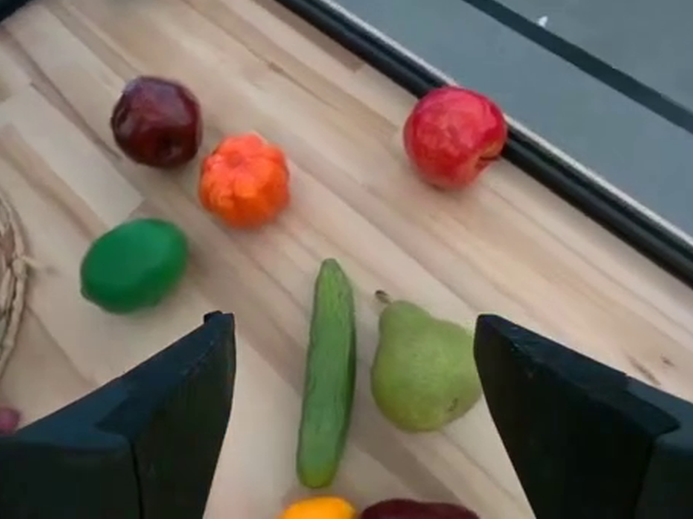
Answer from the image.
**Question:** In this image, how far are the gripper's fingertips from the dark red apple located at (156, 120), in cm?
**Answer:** 35 centimetres.

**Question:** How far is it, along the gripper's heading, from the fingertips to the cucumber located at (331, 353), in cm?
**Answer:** 21 centimetres.

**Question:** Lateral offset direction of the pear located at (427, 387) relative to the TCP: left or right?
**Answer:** Right.

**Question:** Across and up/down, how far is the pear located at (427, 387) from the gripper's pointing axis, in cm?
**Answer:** 6 centimetres right, then 14 centimetres down.

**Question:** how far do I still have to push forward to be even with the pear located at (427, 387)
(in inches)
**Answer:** 7 inches.

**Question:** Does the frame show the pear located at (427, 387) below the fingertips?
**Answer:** Yes.

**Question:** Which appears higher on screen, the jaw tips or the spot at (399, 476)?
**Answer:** The jaw tips.

